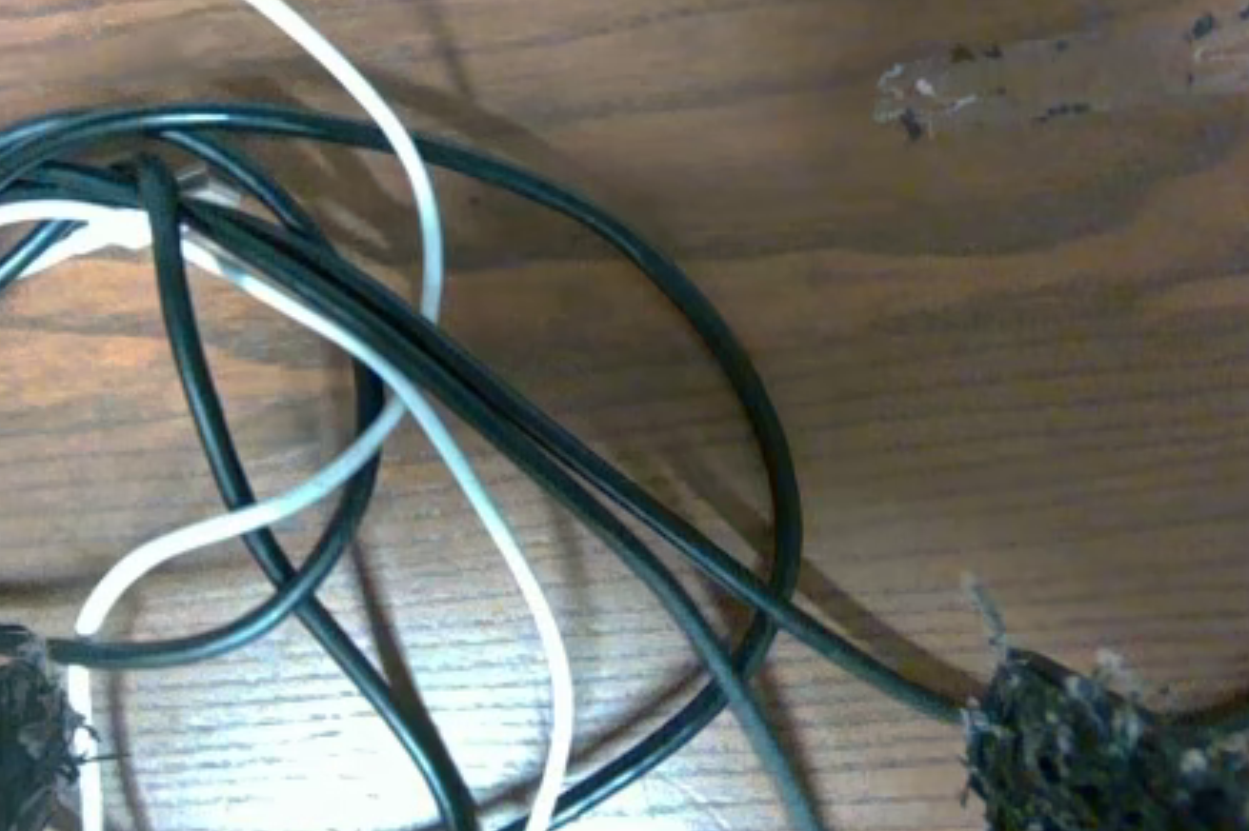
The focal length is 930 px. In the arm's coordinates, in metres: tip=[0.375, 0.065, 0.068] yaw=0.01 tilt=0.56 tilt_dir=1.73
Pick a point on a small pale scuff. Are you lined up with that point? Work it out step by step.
Small pale scuff: at (1038, 78)
Where the gripper would land: (534, 651)
Offset right in the picture ≈ 0.093 m
Offset up in the picture ≈ 0.106 m
Picture right, in the arm's axes = (cos(yaw), sin(yaw)) = (cos(0.01), sin(0.01)) = (1.000, 0.010)
Picture up, in the arm's axes = (-sin(yaw), cos(yaw)) = (-0.010, 1.000)
Move = offset right * picture right + offset up * picture up = 0.093 * (1.000, 0.010) + 0.106 * (-0.010, 1.000) = (0.092, 0.107) m
Goal = tip + move = (0.375, 0.065) + (0.092, 0.107) = (0.467, 0.172) m
Length of the move = sqrt(0.092^2 + 0.107^2) = 0.141 m
Lined up (within 0.02 m)? 0.141 >= 0.02, so no
